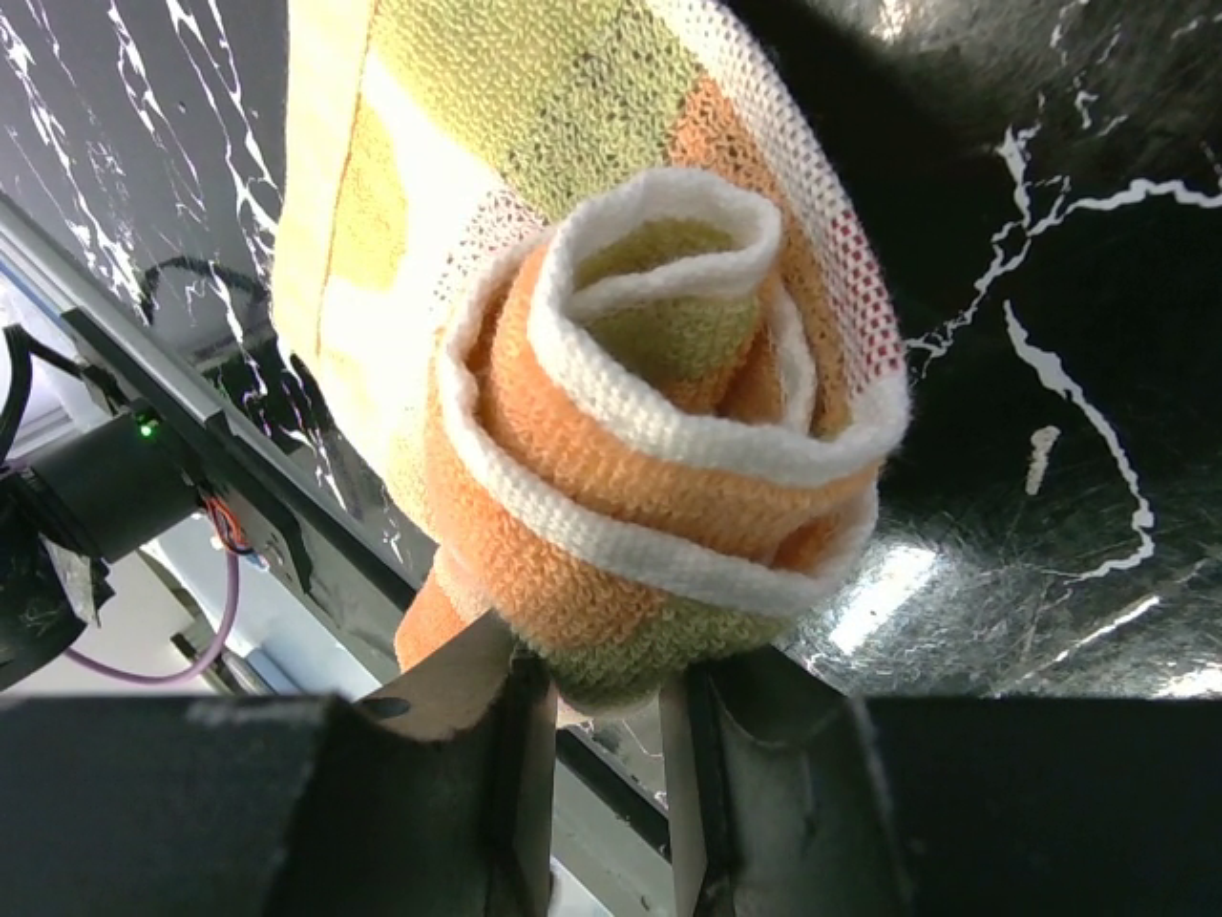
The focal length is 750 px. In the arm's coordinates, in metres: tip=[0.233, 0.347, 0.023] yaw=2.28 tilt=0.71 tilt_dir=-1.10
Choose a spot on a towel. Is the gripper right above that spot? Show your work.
Towel: at (579, 287)
Where the gripper would land: (660, 518)
Gap right in the image ≈ 0.016 m, ignoring height (the point only appears left of the landing spot because of the viewpoint)
Gap up in the image ≈ 0.075 m
Image right, in the arm's axes = (cos(yaw), sin(yaw)) = (cos(2.28), sin(2.28)) = (-0.651, 0.759)
Image up, in the arm's axes = (-sin(yaw), cos(yaw)) = (-0.759, -0.651)
Move = gap right · image right + gap up · image up = 0.016 · (-0.651, 0.759) + 0.075 · (-0.759, -0.651) = (-0.067, -0.037) m
Target = tip + move = (0.233, 0.347) + (-0.067, -0.037) = (0.166, 0.310) m
Length of the move = √((-0.067)² + (-0.037)²) = 0.077 m
Lined up (within 0.02 m)? 0.077 ≥ 0.02, so no
